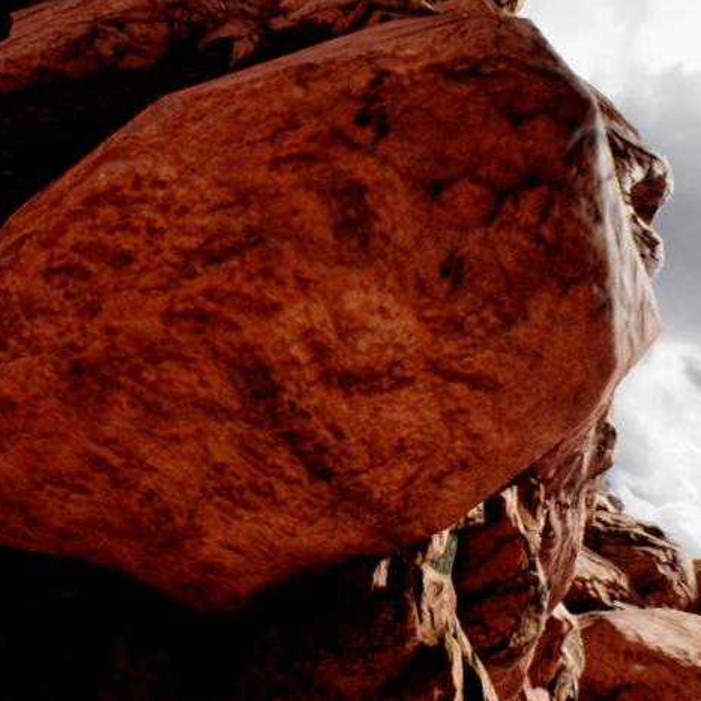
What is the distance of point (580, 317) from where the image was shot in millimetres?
2728

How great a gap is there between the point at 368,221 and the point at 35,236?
1995 mm

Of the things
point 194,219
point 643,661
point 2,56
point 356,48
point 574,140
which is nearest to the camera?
point 574,140

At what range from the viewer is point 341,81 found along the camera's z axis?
2560 millimetres

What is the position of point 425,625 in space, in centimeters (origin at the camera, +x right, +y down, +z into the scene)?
(54, 195, 327)

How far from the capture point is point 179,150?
2692mm

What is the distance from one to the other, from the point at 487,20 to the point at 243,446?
2568 millimetres

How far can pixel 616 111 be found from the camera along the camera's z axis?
880 cm

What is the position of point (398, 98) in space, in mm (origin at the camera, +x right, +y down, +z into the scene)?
(239, -1223, 2434)

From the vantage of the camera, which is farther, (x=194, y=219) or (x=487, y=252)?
(x=194, y=219)

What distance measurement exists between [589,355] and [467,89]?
5.37 ft

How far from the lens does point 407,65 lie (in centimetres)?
251

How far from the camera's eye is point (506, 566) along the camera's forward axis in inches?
206

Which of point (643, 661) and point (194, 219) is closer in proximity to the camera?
point (194, 219)

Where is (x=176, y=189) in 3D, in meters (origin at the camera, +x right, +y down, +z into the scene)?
(-0.92, -0.84, 2.63)

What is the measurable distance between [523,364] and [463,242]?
81 cm

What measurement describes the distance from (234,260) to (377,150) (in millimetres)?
868

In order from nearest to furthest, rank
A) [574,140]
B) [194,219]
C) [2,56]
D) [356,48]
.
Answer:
[574,140], [194,219], [356,48], [2,56]

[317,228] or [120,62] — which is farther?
[120,62]

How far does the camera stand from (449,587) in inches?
178

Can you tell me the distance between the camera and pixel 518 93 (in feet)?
7.46

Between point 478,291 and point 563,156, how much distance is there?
2.39 feet

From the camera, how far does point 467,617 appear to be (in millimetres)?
4960
